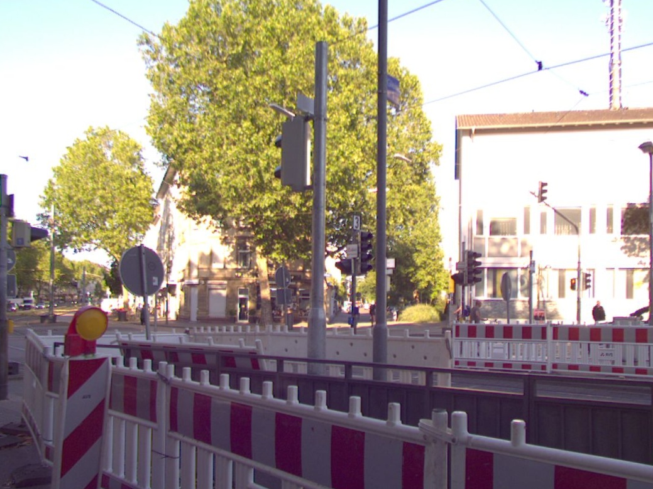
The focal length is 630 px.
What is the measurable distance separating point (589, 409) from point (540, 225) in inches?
1193

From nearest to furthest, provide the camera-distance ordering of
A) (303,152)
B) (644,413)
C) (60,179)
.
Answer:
(303,152) < (644,413) < (60,179)

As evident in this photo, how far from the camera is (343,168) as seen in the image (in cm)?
3534

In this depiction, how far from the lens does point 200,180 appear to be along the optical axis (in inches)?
1378

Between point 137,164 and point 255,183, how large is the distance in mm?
38204

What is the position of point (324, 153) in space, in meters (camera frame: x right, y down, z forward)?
(-0.02, -0.74, 5.35)

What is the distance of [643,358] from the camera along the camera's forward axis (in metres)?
12.6

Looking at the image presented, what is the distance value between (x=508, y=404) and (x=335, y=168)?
2676 centimetres

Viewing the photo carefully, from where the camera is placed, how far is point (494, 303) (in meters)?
38.0

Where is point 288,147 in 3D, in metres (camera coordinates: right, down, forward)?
(-0.32, -0.80, 5.43)

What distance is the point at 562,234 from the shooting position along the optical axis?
132ft

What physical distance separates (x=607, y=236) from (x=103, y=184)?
43.6 m

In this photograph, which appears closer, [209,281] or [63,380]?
[63,380]

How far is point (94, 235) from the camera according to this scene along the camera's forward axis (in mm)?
62350

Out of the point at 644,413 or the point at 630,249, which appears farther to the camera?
the point at 630,249

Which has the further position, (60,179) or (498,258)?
(60,179)

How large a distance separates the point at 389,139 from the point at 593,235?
35.6m

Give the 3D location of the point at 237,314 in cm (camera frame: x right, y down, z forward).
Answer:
(-768, 591, 5367)

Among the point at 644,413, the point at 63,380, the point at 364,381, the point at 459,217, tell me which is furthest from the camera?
the point at 459,217

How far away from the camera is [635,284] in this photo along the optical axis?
121 ft

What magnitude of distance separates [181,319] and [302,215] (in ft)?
74.9

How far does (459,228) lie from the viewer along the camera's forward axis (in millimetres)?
44394

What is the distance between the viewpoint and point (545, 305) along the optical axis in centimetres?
3742
